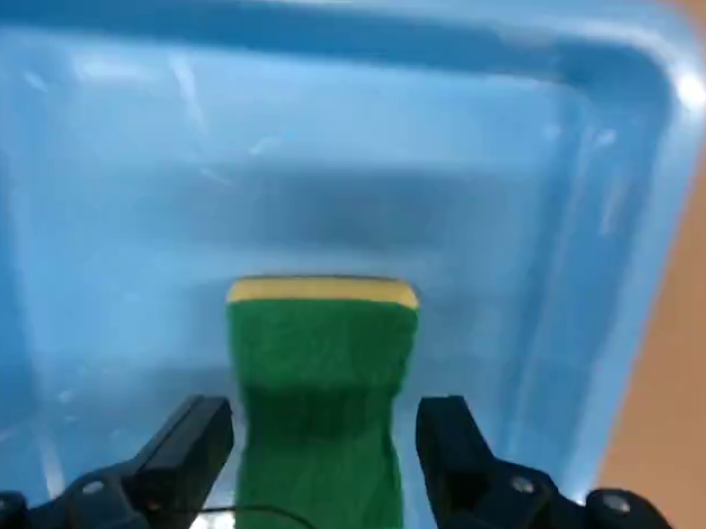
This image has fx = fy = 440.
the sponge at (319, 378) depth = 16.2 cm
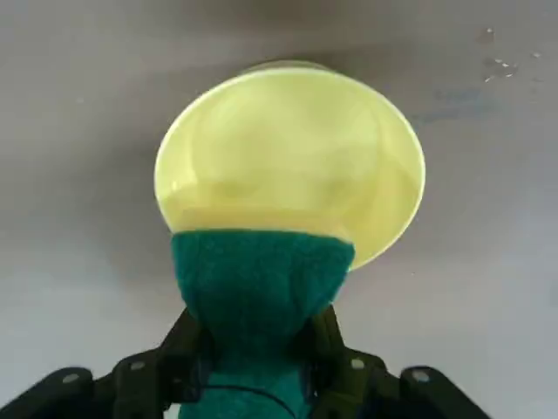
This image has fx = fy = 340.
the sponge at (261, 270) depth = 11.8 cm
